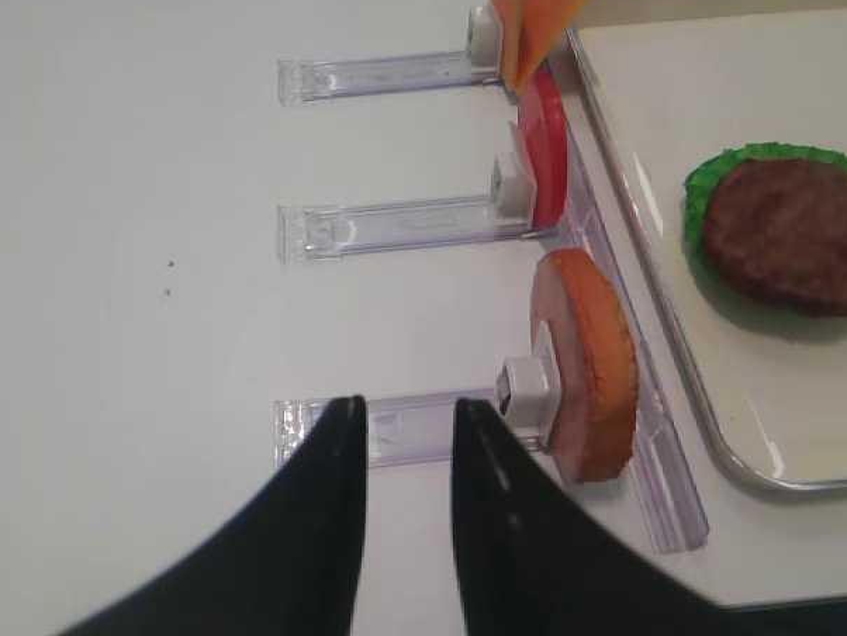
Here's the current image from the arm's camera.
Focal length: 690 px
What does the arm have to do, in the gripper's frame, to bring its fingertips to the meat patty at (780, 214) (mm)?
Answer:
Right by 190 mm, down by 33 mm and forward by 231 mm
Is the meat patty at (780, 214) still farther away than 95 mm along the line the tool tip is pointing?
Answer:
Yes
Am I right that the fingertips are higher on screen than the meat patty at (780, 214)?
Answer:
No
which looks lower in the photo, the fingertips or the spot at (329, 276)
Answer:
The fingertips
